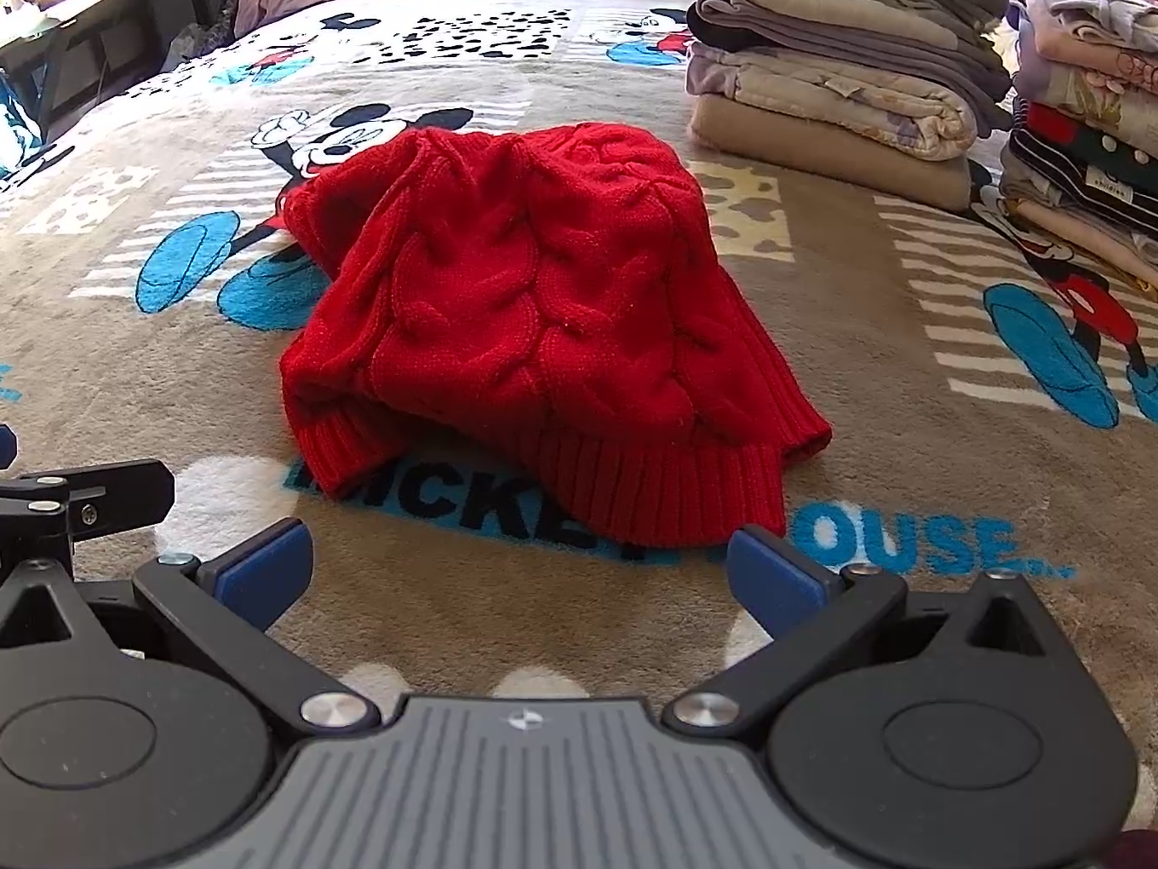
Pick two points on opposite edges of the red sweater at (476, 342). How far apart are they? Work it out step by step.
True size ≈ 22.3 cm
Edges: (284, 350), (767, 331)
Size in the image = √((767 - 284)² + (350 - 331)²) = 483 px
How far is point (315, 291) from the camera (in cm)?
37.0
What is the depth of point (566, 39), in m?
0.743
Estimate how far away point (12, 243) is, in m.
0.502
